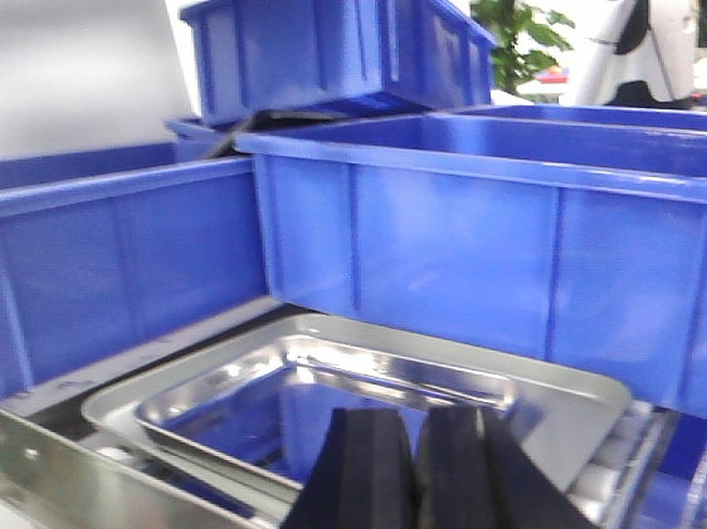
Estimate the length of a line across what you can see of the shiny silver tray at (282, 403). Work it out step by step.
Actual span ≈ 39.5 cm
Edge pixels: (84, 406), (630, 399)
Span in the image = sqrt((630 - 84)^2 + (406 - 399)^2) = 546 px
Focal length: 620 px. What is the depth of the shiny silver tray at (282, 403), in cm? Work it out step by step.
Depth = focal length * actual span / span in the image = 620 * 39.5 / 546 = 44.9 cm
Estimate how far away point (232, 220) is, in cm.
67.5
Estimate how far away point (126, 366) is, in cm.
51.7
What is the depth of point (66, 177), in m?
0.824
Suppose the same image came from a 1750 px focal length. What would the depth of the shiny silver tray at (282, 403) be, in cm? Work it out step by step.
Depth = focal length * actual span / span in the image = 1750 * 39.5 / 546 = 126.6 cm
